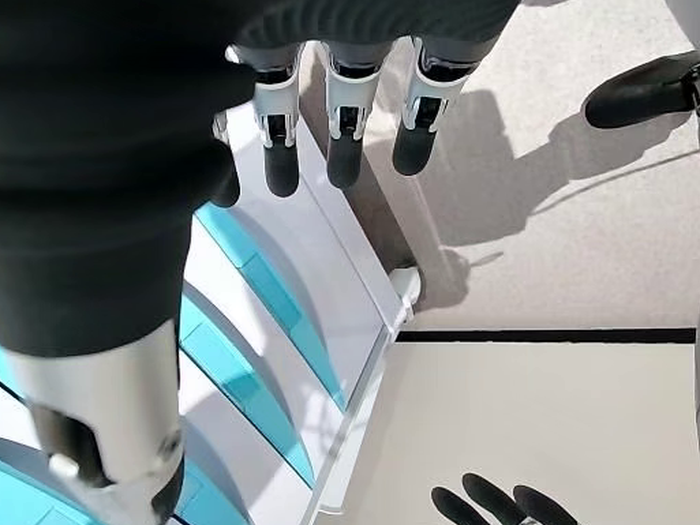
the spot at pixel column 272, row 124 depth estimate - 146 millimetres.
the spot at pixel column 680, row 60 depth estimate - 571 millimetres.
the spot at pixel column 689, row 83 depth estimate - 555 millimetres.
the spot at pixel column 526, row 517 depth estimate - 217 millimetres.
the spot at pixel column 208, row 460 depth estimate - 443 millimetres.
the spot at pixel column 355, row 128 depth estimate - 154 millimetres.
